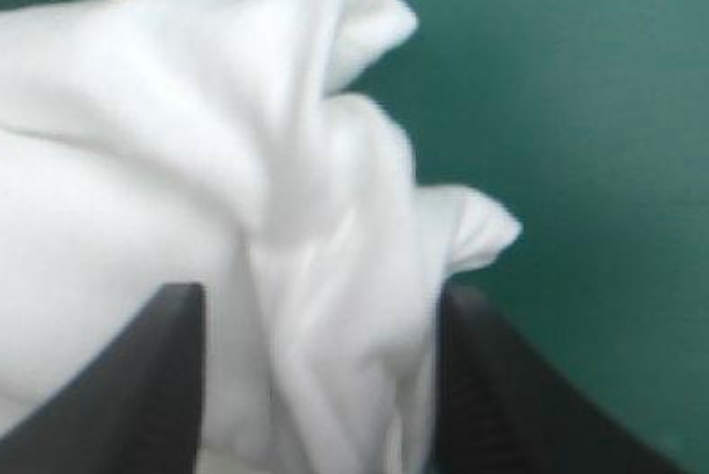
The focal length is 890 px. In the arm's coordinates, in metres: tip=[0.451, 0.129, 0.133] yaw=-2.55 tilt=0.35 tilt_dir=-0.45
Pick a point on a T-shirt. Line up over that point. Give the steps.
T-shirt: pixel (317, 301)
Spot straight below the gripper: (316, 349)
Offset right in the picture ≈ 0.000 m
Offset up in the picture ≈ 0.007 m
Picture right, in the arm's axes = (cos(yaw), sin(yaw)) = (cos(-2.55), sin(-2.55)) = (-0.830, -0.558)
Picture up, in the arm's axes = (-sin(yaw), cos(yaw)) = (0.558, -0.830)
Move = offset right × picture right + offset up × picture up = 0.000 × (-0.830, -0.558) + 0.007 × (0.558, -0.830) = (0.004, -0.006) m
Goal = tip + move = (0.451, 0.129) + (0.004, -0.006) = (0.455, 0.123) m
Distance to move = √(0.004² + (-0.006)²) = 0.007 m
Lined up to begin with (within 0.02 m)? 0.007 < 0.02, so yes
